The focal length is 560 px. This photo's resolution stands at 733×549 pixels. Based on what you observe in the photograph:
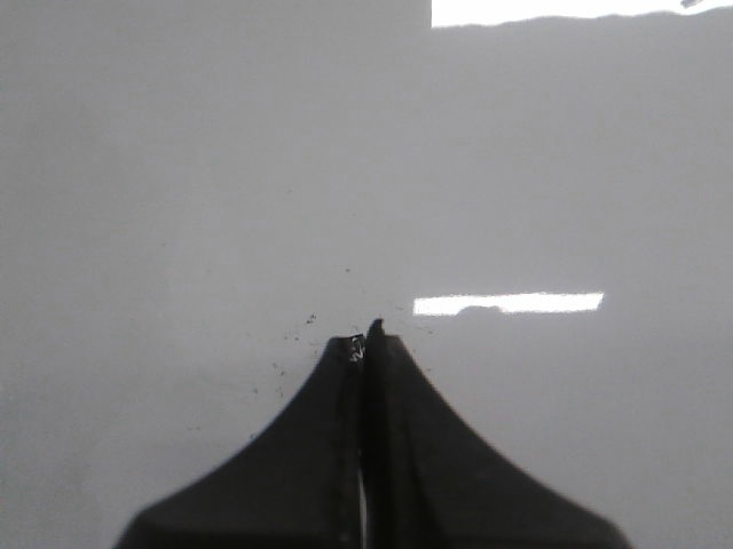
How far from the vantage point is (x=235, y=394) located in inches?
14.66

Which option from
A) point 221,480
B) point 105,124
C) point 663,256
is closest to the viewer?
point 221,480

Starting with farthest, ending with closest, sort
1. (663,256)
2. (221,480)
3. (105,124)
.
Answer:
1. (105,124)
2. (663,256)
3. (221,480)

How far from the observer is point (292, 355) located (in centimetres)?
37.5

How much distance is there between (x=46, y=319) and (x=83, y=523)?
0.444 ft

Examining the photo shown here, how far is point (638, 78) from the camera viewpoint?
392mm

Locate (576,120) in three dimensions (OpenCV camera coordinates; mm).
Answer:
(145, -89, 391)

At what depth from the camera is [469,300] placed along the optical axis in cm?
37.7

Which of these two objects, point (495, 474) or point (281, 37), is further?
point (281, 37)

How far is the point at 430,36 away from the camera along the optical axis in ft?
1.324

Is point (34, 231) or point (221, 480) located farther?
point (34, 231)

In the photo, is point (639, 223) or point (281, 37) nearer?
point (639, 223)

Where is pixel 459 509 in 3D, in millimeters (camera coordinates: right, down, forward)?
(10, 28, 61)

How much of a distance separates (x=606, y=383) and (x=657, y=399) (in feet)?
0.109

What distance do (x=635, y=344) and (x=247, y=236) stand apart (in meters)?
0.268

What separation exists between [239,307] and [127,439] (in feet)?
0.365

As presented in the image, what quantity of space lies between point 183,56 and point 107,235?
14.0 cm

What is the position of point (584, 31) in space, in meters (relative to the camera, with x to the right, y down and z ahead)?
(0.153, -0.153, 0.398)

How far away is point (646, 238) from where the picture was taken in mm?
378

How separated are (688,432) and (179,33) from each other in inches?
17.36

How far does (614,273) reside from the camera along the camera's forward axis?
0.376 metres

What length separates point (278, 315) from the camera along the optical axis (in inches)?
14.95

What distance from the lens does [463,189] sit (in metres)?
0.388
